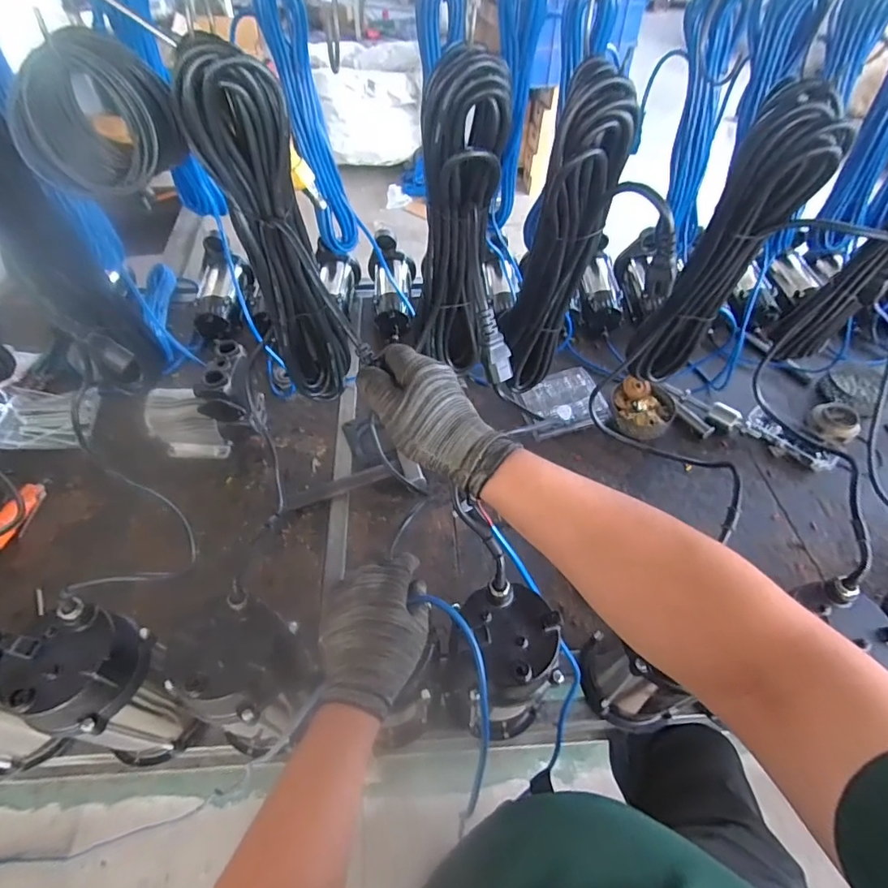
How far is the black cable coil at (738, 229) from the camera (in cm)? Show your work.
Endpoints: (827, 83), (656, 381)
Physical span ≈ 38.6 cm
Apparent span = √((827 - 656)² + (381 - 83)²) = 344 px
Focal length ≈ 490 px
Depth = focal length × physical span / apparent span = 490 × 38.6 / 344 = 55.0 cm
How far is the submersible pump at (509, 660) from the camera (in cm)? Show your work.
Endpoints: (512, 583), (512, 738)
Physical span ≈ 19.1 cm
Apparent span = 738 - 583 = 155 px
Depth = focal length × physical span / apparent span = 490 × 19.1 / 155 = 60.4 cm
